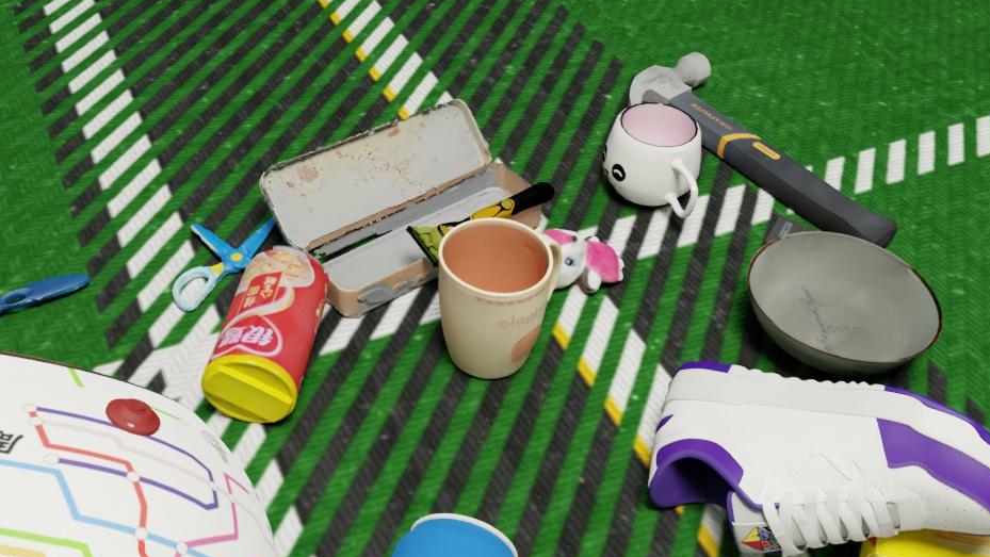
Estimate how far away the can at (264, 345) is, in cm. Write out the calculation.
Endpoints: (295, 249), (239, 420)
True size ≈ 13.3 cm
Size in the image = √((295 − 239)² + (420 − 249)²) = 180 px
Focal length ≈ 980 px
Depth = focal length × true size / size in the image = 980 × 13.3 / 180 = 72.4 cm
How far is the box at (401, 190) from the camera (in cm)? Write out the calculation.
Endpoints: (287, 242), (487, 142)
True size ≈ 19.4 cm
Size in the image = √((487 − 287)² + (242 − 142)²) = 224 px
Depth = focal length × true size / size in the image = 980 × 19.4 / 224 = 84.9 cm
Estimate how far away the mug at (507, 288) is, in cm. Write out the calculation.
Endpoints: (499, 218), (499, 378)
True size ≈ 12.2 cm
Size in the image = 378 − 218 = 160 px
Depth = focal length × true size / size in the image = 980 × 12.2 / 160 = 74.7 cm
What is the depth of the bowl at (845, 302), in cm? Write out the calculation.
Endpoints: (750, 302), (939, 303)
True size ≈ 15.1 cm
Size in the image = √((939 − 750)² + (303 − 302)²) = 189 px
Depth = focal length × true size / size in the image = 980 × 15.1 / 189 = 78.3 cm
